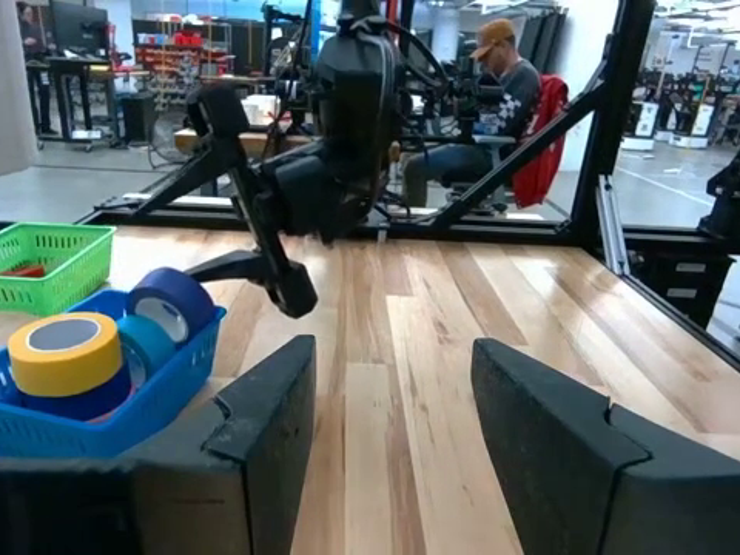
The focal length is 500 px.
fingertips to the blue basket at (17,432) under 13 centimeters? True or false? False.
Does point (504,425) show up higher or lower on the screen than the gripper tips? Lower.
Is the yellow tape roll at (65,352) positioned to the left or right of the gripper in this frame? Left.
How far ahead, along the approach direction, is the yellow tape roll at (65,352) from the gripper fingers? About 17 centimeters.
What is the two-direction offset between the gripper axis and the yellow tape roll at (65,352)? 18 centimeters to the left, 8 centimeters down.
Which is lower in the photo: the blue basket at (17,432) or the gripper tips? The blue basket at (17,432).
